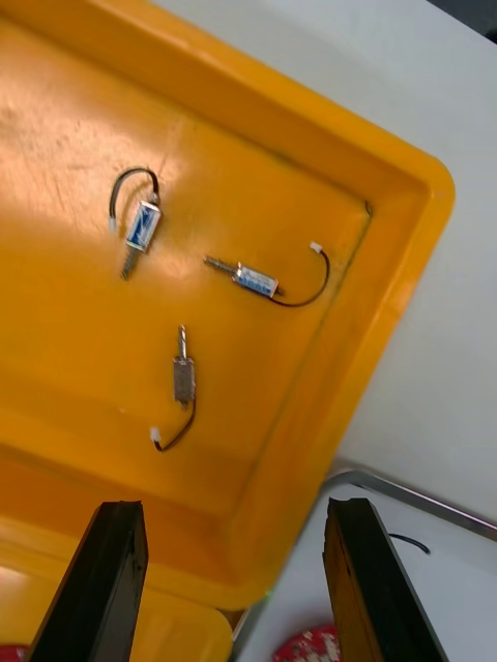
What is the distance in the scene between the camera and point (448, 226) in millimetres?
312

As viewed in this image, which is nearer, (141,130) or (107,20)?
(107,20)

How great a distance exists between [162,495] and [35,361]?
137mm

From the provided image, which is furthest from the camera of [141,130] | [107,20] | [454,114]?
[454,114]

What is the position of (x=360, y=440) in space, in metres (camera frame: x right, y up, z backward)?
(0.098, -0.095, -0.324)

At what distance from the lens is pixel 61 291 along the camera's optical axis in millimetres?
282

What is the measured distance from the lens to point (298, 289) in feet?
0.990

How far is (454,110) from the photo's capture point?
11.87 inches

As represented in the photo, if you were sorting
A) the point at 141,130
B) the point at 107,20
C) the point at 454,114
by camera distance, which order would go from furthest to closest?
the point at 454,114, the point at 141,130, the point at 107,20

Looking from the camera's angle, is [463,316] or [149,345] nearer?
[149,345]

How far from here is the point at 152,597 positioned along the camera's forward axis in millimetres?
249

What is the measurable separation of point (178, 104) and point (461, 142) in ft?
0.696

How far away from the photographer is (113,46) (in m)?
0.236

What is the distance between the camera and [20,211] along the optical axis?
0.272m

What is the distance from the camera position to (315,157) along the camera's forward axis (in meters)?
0.269

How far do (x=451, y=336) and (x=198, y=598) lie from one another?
263 mm

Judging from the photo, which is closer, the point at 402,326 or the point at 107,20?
the point at 107,20

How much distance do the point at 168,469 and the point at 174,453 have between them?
0.013m

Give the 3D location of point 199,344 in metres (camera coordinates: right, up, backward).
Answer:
(-0.029, -0.018, -0.298)

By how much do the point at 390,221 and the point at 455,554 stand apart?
0.950 ft

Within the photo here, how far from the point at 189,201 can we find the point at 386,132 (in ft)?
0.435

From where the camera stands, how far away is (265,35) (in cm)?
27.9

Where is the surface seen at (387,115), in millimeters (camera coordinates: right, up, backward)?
(110, 151, -296)
